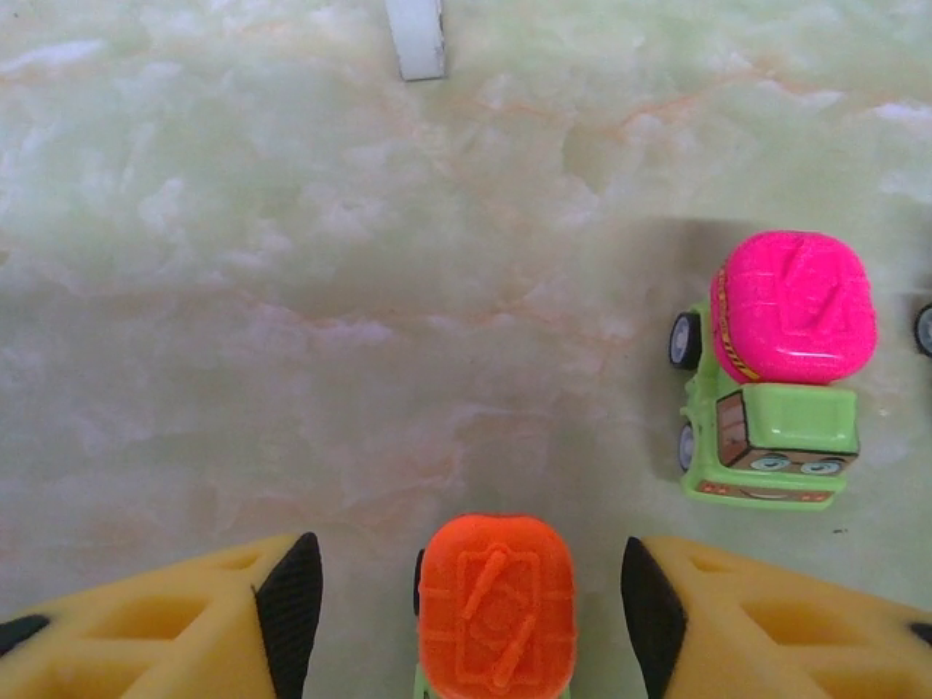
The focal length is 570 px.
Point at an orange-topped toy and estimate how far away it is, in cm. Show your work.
Position in the image: (492, 575)
Opposite edges: (415, 606), (573, 606)
Size in the image = 573 − 415 = 158 px
Actual size ≈ 2.5 cm
Distance from the camera = focal length × actual size / size in the image = 570 × 2.5 / 158 = 9.0 cm
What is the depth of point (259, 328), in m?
0.139
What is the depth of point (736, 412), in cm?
10.5
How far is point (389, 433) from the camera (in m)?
0.131
